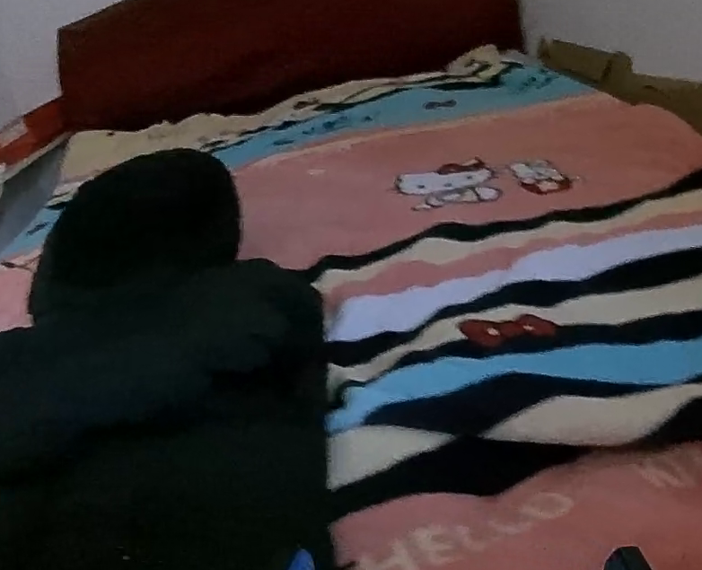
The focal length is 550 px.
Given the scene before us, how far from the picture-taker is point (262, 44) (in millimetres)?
1611

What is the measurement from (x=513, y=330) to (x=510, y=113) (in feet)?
2.65

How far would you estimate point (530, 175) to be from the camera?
757mm

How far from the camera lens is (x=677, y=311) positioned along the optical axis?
0.40 meters

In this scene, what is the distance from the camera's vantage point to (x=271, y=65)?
64.34 inches

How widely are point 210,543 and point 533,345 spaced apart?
0.26m

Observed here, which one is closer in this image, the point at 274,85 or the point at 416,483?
the point at 416,483

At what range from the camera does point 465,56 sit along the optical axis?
5.316ft

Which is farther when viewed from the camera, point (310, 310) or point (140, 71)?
point (140, 71)

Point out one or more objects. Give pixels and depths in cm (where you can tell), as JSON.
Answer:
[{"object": "large black hooded jacket", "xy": [88, 447]}, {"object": "red box", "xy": [21, 139], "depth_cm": 150.3}, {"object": "dark red headboard", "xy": [285, 16], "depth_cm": 158.8}, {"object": "bed", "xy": [627, 537]}]

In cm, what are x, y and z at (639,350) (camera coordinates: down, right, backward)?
(4.2, 20.8, -36.1)

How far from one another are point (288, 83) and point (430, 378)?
1513 mm

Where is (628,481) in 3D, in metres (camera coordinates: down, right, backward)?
(0.097, 0.141, -0.242)

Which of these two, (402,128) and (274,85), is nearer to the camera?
(402,128)

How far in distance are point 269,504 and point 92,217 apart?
0.55 meters

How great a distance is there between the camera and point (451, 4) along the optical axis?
1.59m

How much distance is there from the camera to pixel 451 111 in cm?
121.1

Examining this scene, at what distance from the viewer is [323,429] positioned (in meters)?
0.33
